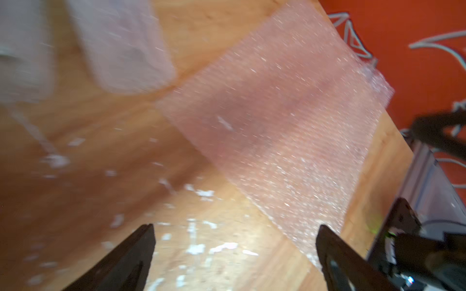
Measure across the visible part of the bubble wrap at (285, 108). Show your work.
Actual size ≈ 31.2 cm
Opposite edges: (228, 51), (358, 179)
Apparent size = √((358 - 228)² + (179 - 51)²) = 182 px
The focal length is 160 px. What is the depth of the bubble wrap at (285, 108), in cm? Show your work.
Distance = focal length · actual size / apparent size = 160 · 31.2 / 182 = 27.4 cm
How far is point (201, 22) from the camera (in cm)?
25.2
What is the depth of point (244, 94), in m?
0.25
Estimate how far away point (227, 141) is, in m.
0.22
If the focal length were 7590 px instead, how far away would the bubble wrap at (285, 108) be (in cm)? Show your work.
Distance = focal length · actual size / apparent size = 7590 · 31.2 / 182 = 1301.1 cm
